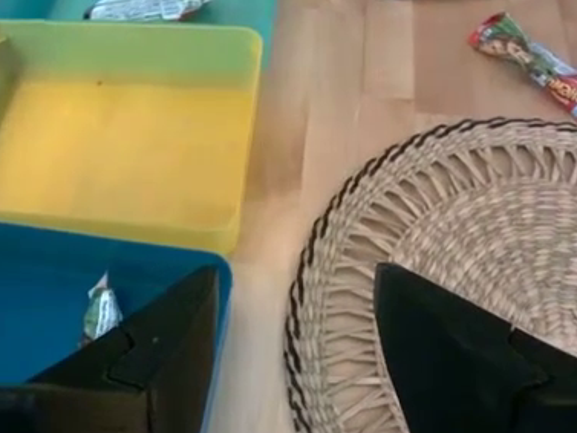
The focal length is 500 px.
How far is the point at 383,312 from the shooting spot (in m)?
0.102

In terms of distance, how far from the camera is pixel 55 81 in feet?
1.510

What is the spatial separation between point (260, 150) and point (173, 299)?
13.88 inches

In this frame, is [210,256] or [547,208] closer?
[210,256]

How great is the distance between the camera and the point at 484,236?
15.22 inches

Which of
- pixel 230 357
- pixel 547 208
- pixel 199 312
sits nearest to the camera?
pixel 199 312

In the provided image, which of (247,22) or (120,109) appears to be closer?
(120,109)

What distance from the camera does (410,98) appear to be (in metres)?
0.453

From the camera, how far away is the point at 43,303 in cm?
36.5

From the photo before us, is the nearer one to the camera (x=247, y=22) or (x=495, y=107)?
(x=495, y=107)

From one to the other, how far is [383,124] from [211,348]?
0.377m

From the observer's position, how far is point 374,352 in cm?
34.8

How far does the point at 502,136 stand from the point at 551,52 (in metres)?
0.119

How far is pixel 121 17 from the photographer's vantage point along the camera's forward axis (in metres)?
0.467

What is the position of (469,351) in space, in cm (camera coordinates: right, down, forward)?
(2.4, 1.8, 7.0)

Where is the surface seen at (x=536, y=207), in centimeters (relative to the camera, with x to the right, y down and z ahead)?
(19.0, -0.7, 39.8)

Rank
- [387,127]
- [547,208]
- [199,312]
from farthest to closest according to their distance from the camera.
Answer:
[387,127]
[547,208]
[199,312]

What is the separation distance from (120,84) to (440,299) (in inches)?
17.37

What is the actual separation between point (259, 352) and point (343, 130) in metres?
0.203

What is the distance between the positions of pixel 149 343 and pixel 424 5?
52.1cm

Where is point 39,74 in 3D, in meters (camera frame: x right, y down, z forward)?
(-0.244, -0.139, 0.459)

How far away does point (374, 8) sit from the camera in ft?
1.661

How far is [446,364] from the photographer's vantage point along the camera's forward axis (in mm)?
77
